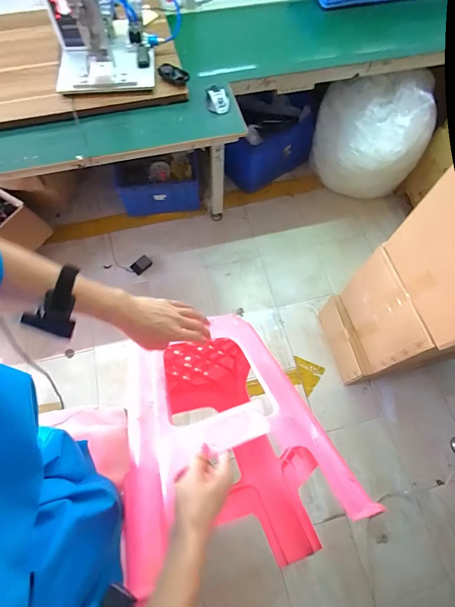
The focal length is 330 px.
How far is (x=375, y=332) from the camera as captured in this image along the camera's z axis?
1.225m

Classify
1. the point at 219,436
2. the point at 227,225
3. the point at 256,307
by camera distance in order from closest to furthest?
the point at 219,436
the point at 256,307
the point at 227,225

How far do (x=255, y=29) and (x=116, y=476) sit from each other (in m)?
1.729

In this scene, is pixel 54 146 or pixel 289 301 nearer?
pixel 54 146

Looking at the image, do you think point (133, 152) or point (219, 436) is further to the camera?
point (133, 152)

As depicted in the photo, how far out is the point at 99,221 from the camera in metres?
1.813

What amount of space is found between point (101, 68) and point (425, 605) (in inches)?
86.91

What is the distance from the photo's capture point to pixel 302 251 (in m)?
1.731

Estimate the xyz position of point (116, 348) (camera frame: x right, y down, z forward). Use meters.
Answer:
(-0.527, 0.214, 1.554)

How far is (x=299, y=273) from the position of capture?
1706 millimetres

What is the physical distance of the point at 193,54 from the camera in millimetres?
1456

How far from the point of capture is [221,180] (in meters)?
1.588

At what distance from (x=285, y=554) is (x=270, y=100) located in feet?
7.257

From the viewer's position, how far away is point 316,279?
1.685m

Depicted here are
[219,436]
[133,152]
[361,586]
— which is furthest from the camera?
[361,586]

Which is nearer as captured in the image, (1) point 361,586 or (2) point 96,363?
(1) point 361,586

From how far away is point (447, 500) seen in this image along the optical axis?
1319 mm

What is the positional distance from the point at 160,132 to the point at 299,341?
3.439 ft

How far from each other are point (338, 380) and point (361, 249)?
2.336 feet

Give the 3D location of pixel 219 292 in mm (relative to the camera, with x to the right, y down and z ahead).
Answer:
(-43, -60, 1710)

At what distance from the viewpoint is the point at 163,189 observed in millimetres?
1702

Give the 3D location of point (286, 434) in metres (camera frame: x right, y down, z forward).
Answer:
(0.109, 0.241, 0.605)

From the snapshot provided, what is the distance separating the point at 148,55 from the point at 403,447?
1800 millimetres
